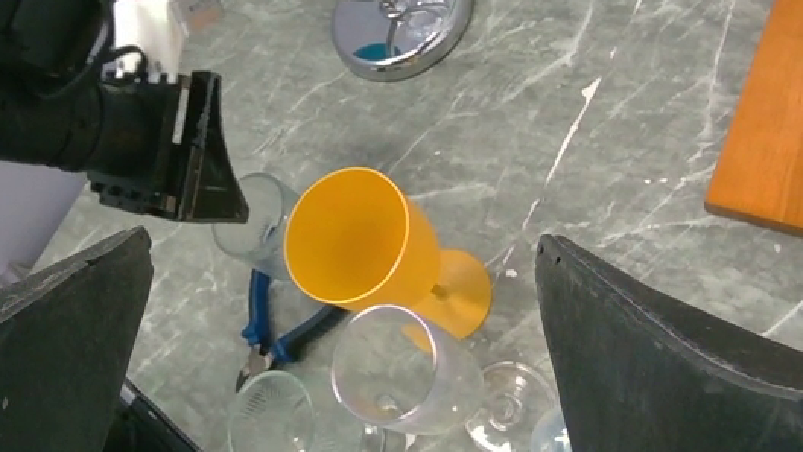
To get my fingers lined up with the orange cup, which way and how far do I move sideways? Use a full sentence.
Seen from the wrist camera, the orange cup is offset from the fingertips by 0.8 cm to the right.

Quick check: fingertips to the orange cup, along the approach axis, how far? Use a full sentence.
Depth-wise, along the approach, the orange cup lies in front of the fingers by 15.8 cm.

